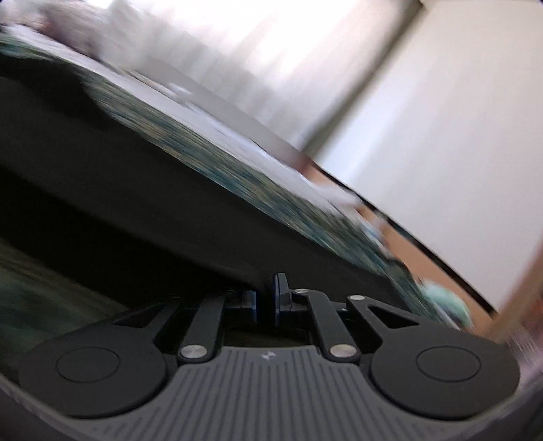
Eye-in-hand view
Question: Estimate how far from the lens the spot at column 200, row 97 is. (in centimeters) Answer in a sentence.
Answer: Measured from the camera, the spot at column 200, row 97 is 153.1 cm away.

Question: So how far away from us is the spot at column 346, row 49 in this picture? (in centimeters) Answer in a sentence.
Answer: The spot at column 346, row 49 has a depth from the camera of 162.0 cm.

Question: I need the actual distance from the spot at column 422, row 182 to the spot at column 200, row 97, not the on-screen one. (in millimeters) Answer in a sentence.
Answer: Going straight from the spot at column 422, row 182 to the spot at column 200, row 97 covers 1441 mm.

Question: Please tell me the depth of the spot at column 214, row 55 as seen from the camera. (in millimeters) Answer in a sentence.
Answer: The spot at column 214, row 55 lies at roughly 1421 mm from the camera.

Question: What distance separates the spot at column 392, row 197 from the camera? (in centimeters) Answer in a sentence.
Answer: The spot at column 392, row 197 lies at roughly 119.8 cm from the camera.

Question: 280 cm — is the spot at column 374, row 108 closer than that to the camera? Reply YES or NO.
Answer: YES.

